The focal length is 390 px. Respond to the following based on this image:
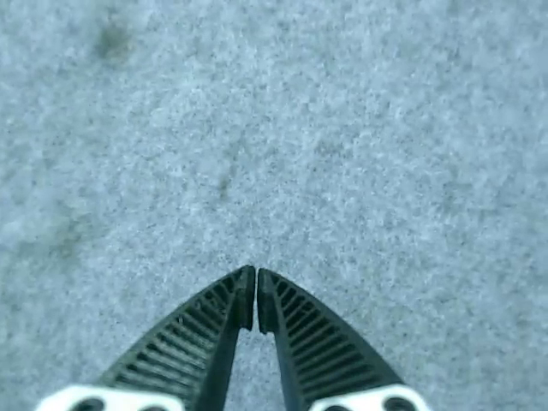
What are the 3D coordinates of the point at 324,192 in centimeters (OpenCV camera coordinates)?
(1.5, -0.5, 14.7)

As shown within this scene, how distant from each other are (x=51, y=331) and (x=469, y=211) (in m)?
0.161

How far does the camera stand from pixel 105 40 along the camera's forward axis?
0.164 m

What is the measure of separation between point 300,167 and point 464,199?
0.203 ft

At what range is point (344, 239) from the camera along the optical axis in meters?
0.143

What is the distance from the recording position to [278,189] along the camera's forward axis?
5.83 inches

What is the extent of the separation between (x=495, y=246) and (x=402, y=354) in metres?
0.052

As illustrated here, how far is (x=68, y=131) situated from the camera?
0.157 m

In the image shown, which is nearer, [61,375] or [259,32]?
[61,375]

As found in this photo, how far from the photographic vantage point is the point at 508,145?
5.75 inches

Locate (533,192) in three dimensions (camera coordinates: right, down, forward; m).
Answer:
(0.092, -0.005, 0.142)

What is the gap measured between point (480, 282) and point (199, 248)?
4.05 inches

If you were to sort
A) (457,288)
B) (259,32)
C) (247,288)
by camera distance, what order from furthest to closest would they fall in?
(259,32), (457,288), (247,288)

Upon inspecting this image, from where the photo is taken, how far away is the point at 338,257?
5.60 inches

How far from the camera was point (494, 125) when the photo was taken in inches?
5.82

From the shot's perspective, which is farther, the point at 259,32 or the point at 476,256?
the point at 259,32

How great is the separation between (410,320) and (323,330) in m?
0.054

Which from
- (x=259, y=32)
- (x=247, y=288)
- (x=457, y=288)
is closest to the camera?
(x=247, y=288)

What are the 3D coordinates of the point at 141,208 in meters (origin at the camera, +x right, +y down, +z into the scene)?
(-0.055, 0.001, 0.150)

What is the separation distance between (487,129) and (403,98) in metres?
0.034

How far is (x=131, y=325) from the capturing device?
0.142 m

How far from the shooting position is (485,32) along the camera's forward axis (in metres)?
0.154

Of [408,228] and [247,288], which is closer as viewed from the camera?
[247,288]
